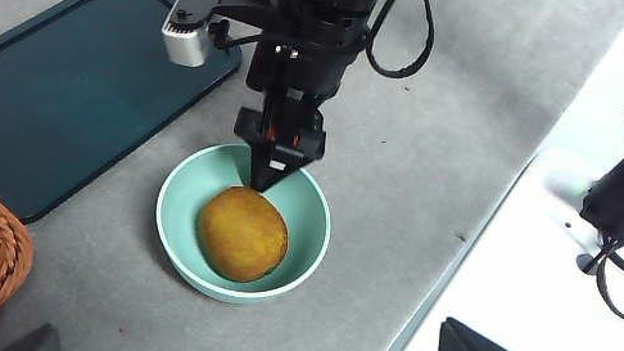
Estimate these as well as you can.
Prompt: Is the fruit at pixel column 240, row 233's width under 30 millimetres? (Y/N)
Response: N

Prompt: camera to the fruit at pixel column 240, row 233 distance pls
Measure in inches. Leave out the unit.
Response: 16.0

